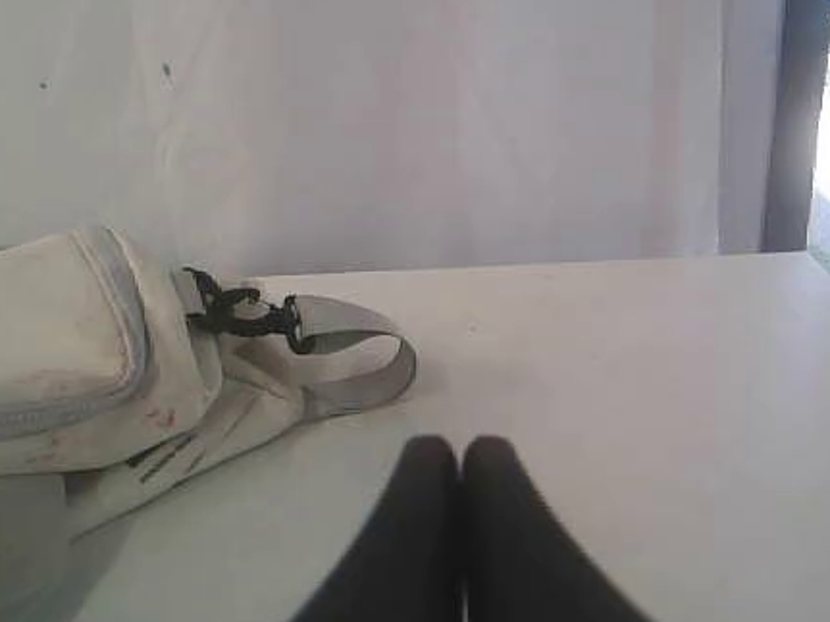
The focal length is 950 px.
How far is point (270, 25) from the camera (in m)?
0.74
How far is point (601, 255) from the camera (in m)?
0.82
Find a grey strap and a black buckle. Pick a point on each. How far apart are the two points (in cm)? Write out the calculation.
Grey strap: pixel (20, 509), depth: about 43.5 cm
Black buckle: pixel (280, 320), depth: about 55.4 cm
Gap in the image plane: about 12.7 cm
Depth gap = 55.4 - 43.5 = 11.9 cm
Total distance = sqrt(gap in the image plane^2 + depth gap^2) = sqrt(12.7^2 + 11.9^2) = 17.4 cm
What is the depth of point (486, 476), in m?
0.10
